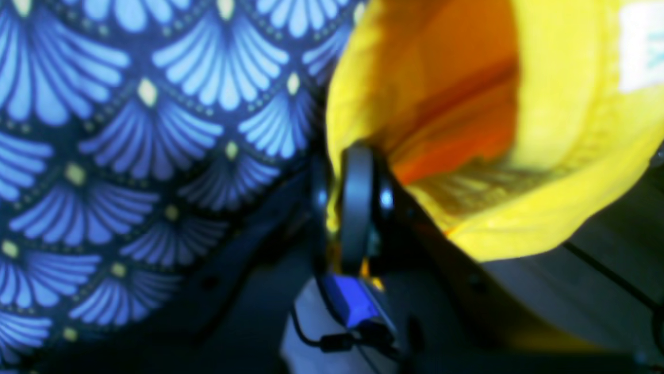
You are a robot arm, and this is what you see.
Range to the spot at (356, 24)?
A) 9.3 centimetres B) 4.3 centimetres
A
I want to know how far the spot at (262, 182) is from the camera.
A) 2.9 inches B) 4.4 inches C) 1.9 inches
B
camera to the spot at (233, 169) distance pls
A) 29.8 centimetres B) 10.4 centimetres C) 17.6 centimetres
B
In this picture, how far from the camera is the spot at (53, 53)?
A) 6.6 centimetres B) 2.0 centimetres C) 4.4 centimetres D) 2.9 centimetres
A
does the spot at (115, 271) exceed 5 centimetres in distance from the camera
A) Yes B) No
A
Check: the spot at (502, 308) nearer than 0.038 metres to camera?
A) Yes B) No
B
